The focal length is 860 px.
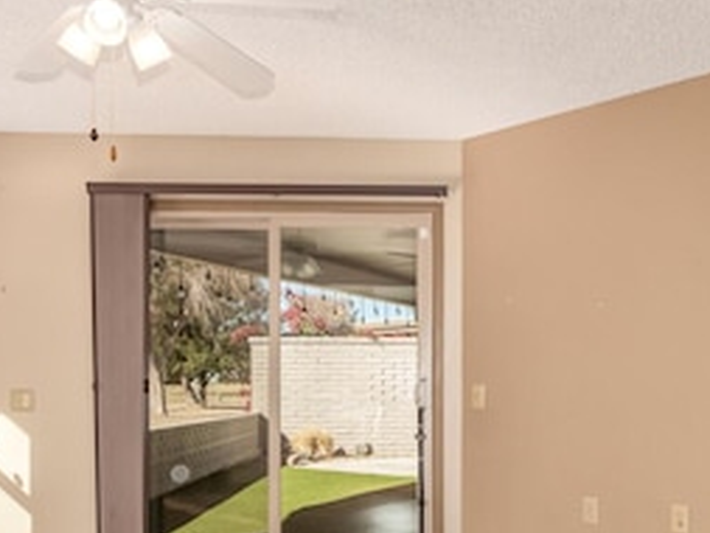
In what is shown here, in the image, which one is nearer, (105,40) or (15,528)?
(105,40)

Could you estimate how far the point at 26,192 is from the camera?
17.0 ft

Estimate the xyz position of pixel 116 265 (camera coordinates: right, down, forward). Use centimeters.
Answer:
(-131, 2, 504)

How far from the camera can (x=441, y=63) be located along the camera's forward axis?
3.90 m

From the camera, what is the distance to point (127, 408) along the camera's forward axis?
4.93 m

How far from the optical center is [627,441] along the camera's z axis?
4123 mm

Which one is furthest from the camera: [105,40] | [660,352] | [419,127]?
[419,127]

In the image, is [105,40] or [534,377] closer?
[105,40]

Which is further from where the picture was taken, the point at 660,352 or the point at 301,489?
the point at 301,489

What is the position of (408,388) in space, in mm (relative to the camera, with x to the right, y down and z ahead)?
(330, 734, 5023)

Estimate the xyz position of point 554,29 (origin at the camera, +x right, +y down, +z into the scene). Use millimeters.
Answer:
(823, -947, 3538)

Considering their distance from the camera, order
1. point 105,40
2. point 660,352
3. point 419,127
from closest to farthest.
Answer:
point 105,40 → point 660,352 → point 419,127

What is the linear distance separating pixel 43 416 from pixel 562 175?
3193mm

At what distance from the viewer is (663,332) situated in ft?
13.3

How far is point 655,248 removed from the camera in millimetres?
4148

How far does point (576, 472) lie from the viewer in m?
4.31

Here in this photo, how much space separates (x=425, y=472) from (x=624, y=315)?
59.6 inches

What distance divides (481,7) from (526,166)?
154 cm

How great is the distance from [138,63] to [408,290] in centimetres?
248

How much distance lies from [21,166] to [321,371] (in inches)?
80.3

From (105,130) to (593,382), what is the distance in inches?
119

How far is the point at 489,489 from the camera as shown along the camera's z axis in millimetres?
4683

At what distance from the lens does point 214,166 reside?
5143mm
